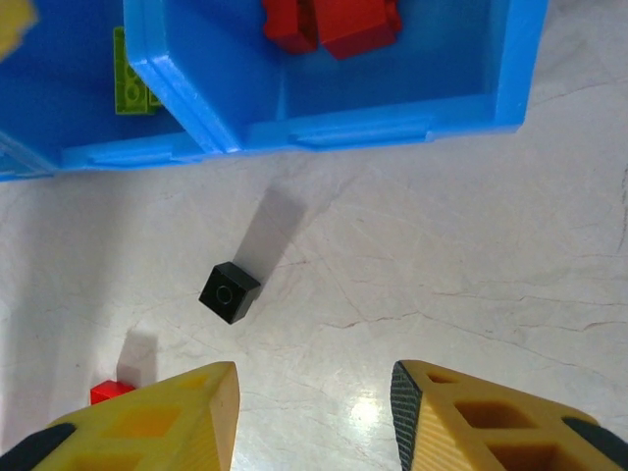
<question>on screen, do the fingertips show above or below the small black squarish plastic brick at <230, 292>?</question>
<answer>below</answer>
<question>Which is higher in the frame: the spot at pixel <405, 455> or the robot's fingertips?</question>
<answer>the robot's fingertips</answer>
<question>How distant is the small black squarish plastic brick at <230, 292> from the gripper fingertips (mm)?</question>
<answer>approx. 187 mm</answer>
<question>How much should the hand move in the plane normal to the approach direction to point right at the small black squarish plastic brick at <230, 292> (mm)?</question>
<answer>left: 58 mm, down: 82 mm</answer>
